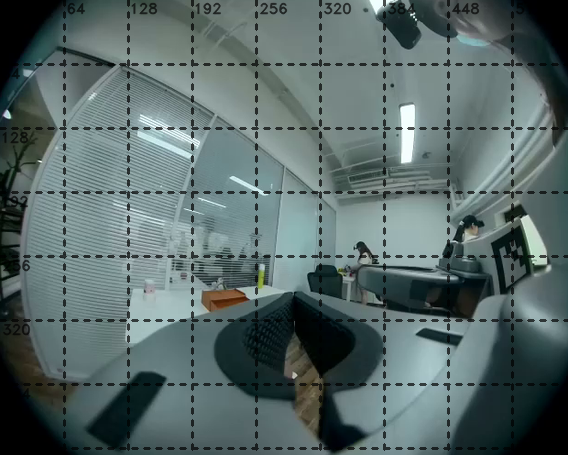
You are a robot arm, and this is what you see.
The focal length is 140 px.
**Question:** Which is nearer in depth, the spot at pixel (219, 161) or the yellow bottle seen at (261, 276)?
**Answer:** the spot at pixel (219, 161)

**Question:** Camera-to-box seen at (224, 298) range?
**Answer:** 0.75 m

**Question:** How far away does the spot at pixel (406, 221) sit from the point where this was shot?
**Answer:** 2.68 m

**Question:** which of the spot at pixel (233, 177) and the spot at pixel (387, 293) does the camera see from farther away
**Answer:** the spot at pixel (233, 177)

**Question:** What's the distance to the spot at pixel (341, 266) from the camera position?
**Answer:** 3.31 m

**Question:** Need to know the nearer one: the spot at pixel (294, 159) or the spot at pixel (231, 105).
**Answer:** the spot at pixel (231, 105)

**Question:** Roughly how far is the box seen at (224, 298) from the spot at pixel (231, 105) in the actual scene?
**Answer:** 1.83 m

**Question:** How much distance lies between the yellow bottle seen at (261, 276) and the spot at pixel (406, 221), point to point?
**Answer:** 3.53 m

